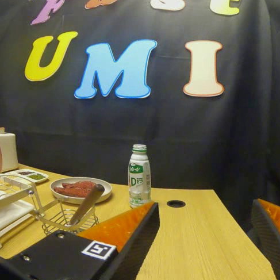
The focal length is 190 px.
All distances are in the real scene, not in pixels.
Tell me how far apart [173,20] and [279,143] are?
828 millimetres

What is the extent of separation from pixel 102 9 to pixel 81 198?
3.438ft

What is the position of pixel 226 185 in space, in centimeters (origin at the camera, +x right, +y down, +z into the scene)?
(35.2, 23.1, 71.4)

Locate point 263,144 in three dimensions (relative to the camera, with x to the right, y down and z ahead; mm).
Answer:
(489, 28, 638)

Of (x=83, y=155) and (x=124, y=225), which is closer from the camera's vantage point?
(x=124, y=225)

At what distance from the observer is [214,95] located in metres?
0.706

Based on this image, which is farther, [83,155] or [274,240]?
[83,155]

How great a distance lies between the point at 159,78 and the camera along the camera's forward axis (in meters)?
0.751

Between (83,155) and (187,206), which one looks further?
(83,155)

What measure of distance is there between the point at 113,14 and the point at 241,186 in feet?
3.814

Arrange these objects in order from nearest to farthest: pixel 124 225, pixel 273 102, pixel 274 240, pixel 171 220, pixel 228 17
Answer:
1. pixel 274 240
2. pixel 124 225
3. pixel 171 220
4. pixel 273 102
5. pixel 228 17

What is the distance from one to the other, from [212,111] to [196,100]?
83 mm

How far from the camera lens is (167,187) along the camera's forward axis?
2.464 feet

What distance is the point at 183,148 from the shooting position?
2.420ft

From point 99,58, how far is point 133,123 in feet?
1.284

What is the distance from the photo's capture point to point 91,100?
2.624 feet

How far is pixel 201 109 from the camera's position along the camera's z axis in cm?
72.4

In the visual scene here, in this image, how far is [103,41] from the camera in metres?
0.797

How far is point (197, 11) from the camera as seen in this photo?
0.724 m

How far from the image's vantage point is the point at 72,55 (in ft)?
2.689

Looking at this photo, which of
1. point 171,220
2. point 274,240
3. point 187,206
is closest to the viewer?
point 274,240

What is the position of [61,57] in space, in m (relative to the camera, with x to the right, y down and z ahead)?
(-0.441, -0.445, 0.823)

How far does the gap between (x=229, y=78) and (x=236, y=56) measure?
0.130m
